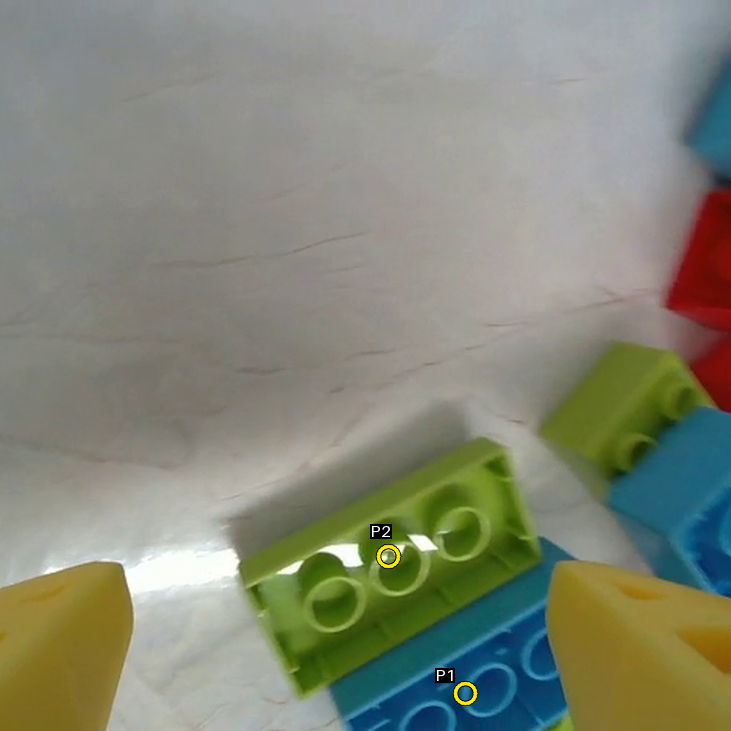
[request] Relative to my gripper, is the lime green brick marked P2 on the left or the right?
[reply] Right.
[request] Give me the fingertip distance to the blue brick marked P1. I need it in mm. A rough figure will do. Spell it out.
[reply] Fifty-six millimetres.
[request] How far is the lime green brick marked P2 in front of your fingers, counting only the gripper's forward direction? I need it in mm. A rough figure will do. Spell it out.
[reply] Thirty-one millimetres.
